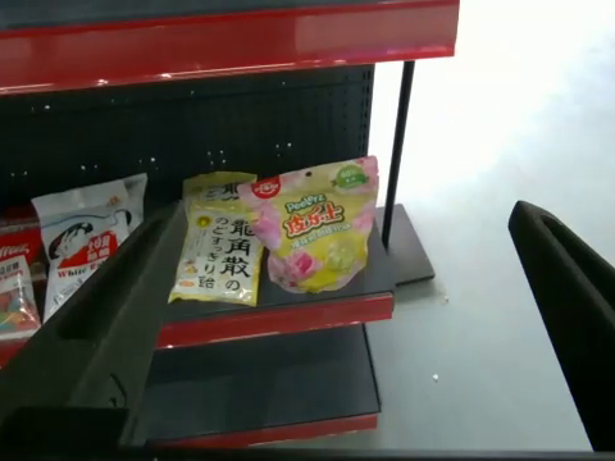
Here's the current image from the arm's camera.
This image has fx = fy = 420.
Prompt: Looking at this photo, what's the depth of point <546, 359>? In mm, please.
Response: 1092 mm

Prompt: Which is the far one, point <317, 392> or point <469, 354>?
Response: Point <469, 354>

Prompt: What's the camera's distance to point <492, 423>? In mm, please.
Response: 1006 mm

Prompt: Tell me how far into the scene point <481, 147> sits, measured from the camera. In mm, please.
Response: 1538 mm

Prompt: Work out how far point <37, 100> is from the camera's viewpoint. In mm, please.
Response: 646 mm

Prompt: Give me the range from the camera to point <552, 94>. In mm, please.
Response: 1679 mm

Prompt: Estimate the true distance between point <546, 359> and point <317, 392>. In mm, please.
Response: 629 mm

